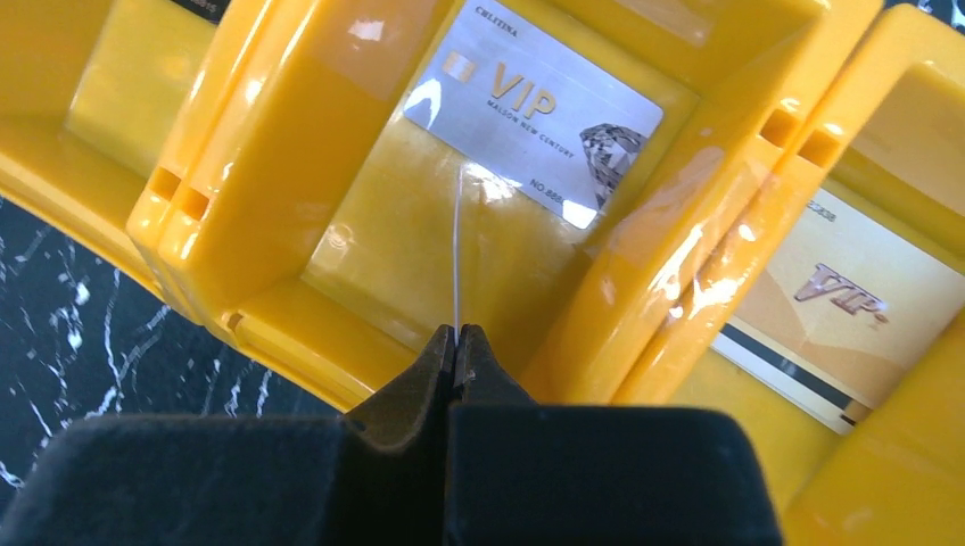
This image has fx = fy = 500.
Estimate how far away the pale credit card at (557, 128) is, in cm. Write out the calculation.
Physical size ≈ 8.3 cm
Endpoints: (437, 50), (625, 172)
Size in pixels = √((625 - 437)² + (172 - 50)²) = 224 px
Distance from the camera = focal length × physical size / size in pixels = 500 × 8.3 / 224 = 18.5 cm
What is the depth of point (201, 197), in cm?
12.9
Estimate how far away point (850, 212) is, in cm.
17.2
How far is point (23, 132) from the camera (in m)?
0.182
